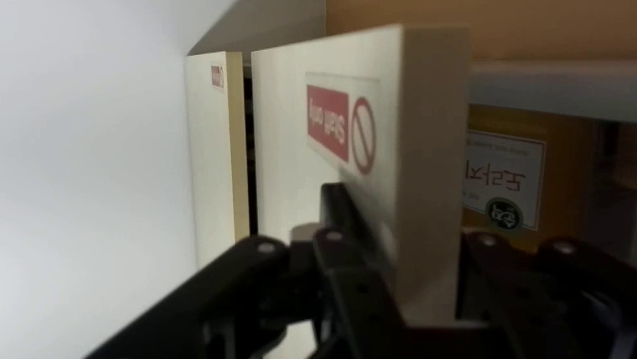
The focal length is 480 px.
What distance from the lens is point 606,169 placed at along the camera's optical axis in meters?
0.216

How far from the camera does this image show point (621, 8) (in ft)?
1.446

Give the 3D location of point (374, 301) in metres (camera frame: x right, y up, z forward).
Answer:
(0.011, -0.024, 0.096)

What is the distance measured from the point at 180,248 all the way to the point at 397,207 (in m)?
1.010

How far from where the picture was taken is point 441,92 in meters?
0.115

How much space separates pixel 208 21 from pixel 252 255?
0.947 metres

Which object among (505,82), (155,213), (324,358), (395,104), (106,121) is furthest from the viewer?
(155,213)

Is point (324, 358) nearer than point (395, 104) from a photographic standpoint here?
Yes

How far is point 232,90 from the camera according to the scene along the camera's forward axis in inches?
19.45

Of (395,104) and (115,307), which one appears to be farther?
(115,307)

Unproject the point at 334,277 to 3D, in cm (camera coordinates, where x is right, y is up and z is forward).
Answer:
(0.3, -2.1, 10.5)

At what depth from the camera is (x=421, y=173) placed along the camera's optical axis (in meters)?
0.120

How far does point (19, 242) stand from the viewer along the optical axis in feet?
3.027

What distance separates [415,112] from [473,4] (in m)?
0.572

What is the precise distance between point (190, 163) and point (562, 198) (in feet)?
2.925

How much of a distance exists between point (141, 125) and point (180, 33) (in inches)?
8.15

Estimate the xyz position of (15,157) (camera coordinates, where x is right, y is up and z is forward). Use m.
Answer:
(-0.584, 0.043, 0.884)

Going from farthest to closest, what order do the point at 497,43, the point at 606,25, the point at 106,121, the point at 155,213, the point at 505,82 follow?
the point at 155,213
the point at 106,121
the point at 497,43
the point at 606,25
the point at 505,82

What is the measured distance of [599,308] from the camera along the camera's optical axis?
11.0cm

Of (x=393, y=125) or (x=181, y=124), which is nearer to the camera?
(x=393, y=125)

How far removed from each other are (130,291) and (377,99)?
104.5cm

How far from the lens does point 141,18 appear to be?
91.8 cm

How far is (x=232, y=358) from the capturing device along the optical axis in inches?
4.07
